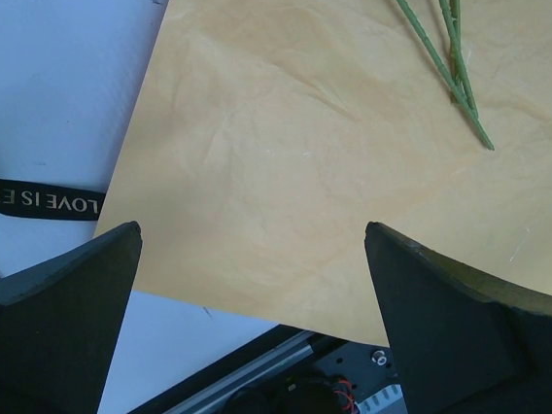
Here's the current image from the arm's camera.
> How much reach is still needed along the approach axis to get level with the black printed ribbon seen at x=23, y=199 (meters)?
0.072 meters
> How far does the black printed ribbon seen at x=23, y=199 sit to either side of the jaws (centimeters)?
Left by 15.3 centimeters
